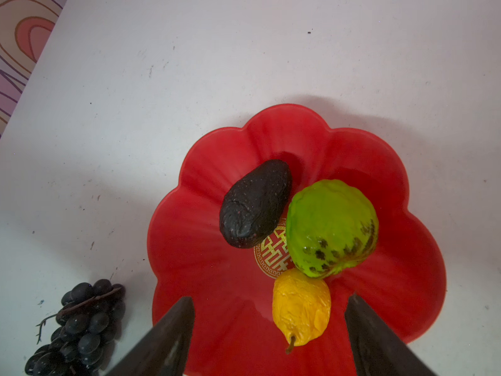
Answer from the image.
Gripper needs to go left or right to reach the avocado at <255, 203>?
left
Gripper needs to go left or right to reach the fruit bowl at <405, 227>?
right
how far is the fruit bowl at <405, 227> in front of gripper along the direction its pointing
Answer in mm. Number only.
70
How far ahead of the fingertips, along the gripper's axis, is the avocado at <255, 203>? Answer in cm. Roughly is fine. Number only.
10
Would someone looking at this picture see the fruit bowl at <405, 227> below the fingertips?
no
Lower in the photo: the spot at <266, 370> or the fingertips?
the spot at <266, 370>
